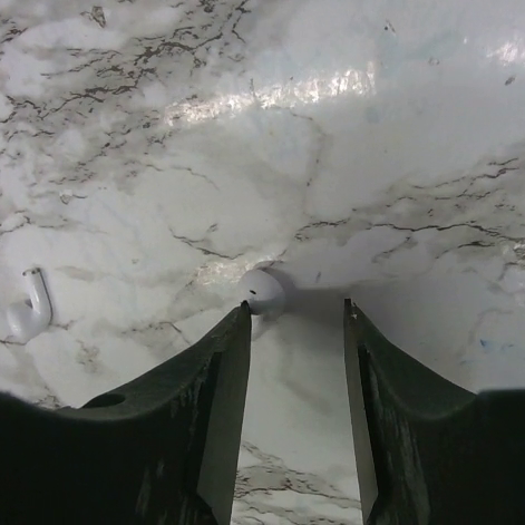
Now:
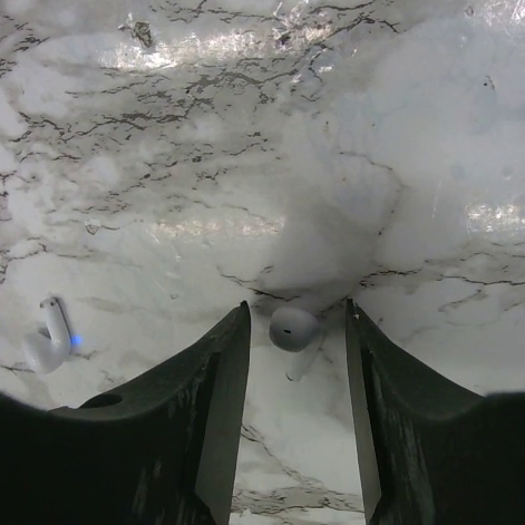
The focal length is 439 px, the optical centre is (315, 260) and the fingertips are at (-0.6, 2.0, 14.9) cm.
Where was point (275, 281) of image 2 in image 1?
[221, 239]
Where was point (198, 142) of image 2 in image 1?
[147, 109]
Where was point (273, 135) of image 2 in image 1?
[208, 96]
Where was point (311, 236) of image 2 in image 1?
[248, 193]
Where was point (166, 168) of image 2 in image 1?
[122, 136]
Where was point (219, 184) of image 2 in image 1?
[166, 147]
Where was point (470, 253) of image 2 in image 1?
[395, 198]
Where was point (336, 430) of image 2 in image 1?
[290, 400]
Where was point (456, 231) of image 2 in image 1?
[378, 176]
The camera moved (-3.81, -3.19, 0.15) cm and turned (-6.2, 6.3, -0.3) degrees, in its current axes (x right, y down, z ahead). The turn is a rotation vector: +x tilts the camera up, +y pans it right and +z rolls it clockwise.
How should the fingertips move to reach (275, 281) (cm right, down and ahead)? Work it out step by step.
In image 1: (221, 239)
Lens distortion: small
Corrected for the turn = (221, 239) rotated by (6.2, -6.3, 0.3) degrees = (168, 189)
Parallax in x = 168 - 275 = -107 px
Pixels from centre = 168 - 315 = -147 px
Depth = (focal length × move right - pixels from centre × move ahead) / parallax = (439 × (-3.81) - (-147) × 0.15) / (-107) = (-1672.59 - (-22.05)) / (-107) = -1650.54 / (-107) = 15.4 cm
Right of the camera = (x - centre x) × depth / focal length = (275 - 315) × 15.4 / 439 = -1.4 cm
Down from the camera = (y - centre y) × depth / focal length = (281 - 260) × 15.4 / 439 = 0.7 cm
From the fingertips = (right, down, depth) - fingertips = (-1.4, 0.7, 15.4) - (-0.6, 2.0, 14.9) = (-0.8, -1.3, 0.5) cm
Between the fingers? maybe
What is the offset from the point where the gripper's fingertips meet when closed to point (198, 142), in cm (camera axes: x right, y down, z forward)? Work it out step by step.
In image 1: (147, 109)
Lens distortion: small
Corrected for the turn = (147, 109) rotated by (6.2, -6.3, 0.3) degrees = (80, 43)
Parallax in x = 80 - 198 = -118 px
Pixels from centre = 80 - 315 = -235 px
Depth = (focal length × move right - pixels from centre × move ahead) / parallax = (439 × (-3.81) - (-235) × 0.15) / (-118) = (-1672.59 - (-35.25)) / (-118) = -1637.34 / (-118) = 13.9 cm
Right of the camera = (x - centre x) × depth / focal length = (198 - 315) × 13.9 / 439 = -3.7 cm
Down from the camera = (y - centre y) × depth / focal length = (142 - 260) × 13.9 / 439 = -3.7 cm
From the fingertips = (right, down, depth) - fingertips = (-3.7, -3.7, 13.9) - (-0.6, 2.0, 14.9) = (-3.1, -5.7, -1.0) cm
Between the fingers? no
